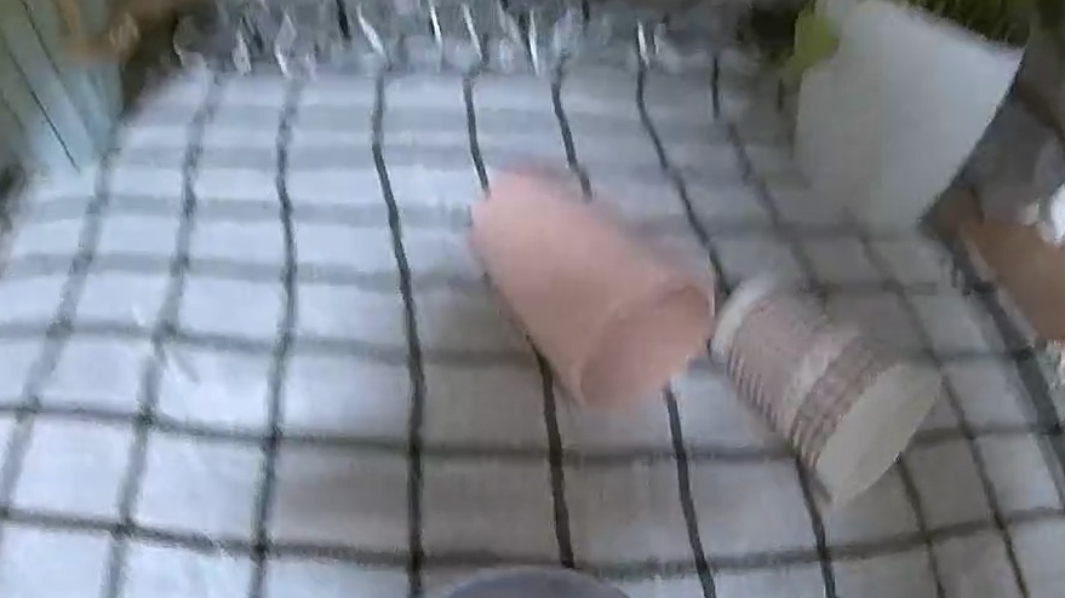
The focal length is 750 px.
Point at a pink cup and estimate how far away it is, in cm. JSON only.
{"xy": [571, 276], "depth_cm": 30.1}
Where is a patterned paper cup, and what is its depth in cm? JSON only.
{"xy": [847, 402], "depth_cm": 27.0}
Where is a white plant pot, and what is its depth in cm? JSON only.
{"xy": [908, 96], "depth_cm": 35.1}
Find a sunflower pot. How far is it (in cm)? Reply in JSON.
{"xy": [39, 74], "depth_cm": 36.9}
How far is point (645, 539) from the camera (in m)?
0.294
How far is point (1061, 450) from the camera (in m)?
0.324
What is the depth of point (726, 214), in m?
0.425
